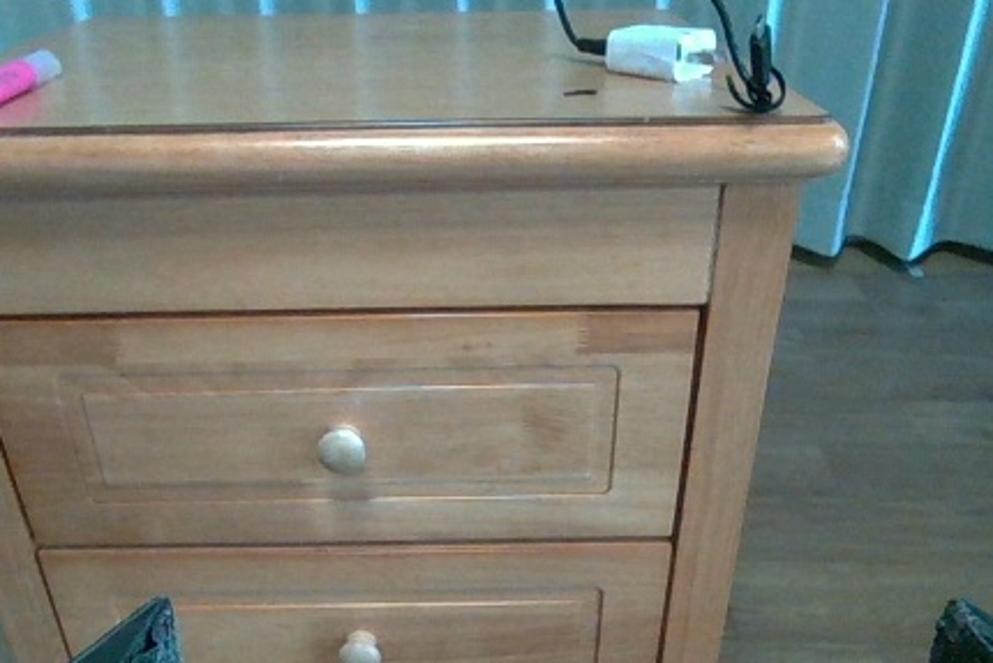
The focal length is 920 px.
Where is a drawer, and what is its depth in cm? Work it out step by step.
Position in the image: (541, 629)
Edges: (69, 636), (660, 628)
Span in the image = √((660 − 69)² + (636 − 628)²) = 591 px
Actual span ≈ 36.4 cm
Distance = focal length × actual span ÷ span in the image = 920 × 36.4 ÷ 591 = 56.7 cm
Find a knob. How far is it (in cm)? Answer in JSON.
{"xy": [340, 449], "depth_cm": 47.3}
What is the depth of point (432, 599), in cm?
55.1
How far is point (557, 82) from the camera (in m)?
0.475
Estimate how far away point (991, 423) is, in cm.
108.7
